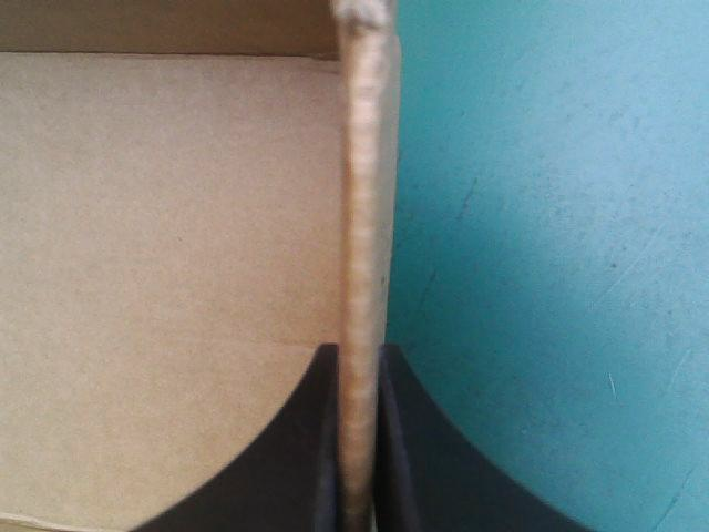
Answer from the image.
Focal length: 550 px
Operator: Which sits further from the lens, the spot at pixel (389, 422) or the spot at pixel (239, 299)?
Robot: That's the spot at pixel (239, 299).
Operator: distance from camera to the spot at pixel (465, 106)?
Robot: It's roughly 29.8 centimetres from the lens.
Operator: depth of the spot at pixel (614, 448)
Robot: 25.6 centimetres, roughly.
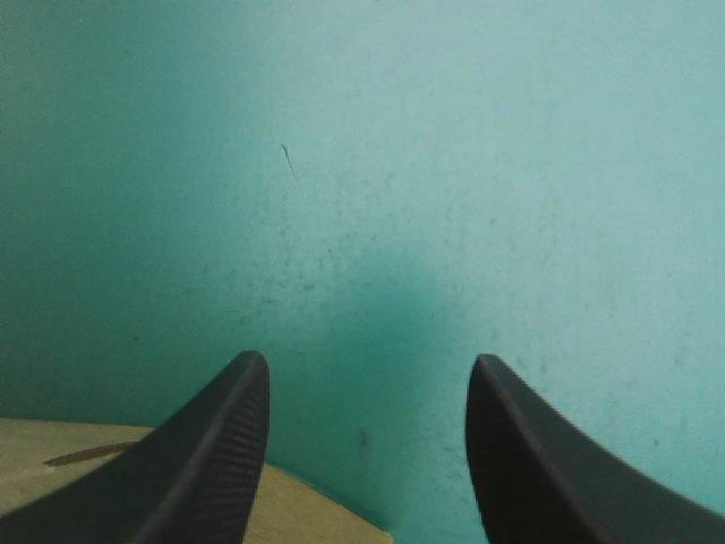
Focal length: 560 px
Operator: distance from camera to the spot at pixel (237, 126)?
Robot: It's roughly 27.3 centimetres from the lens.
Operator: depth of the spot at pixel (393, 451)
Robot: 26.3 centimetres, roughly.
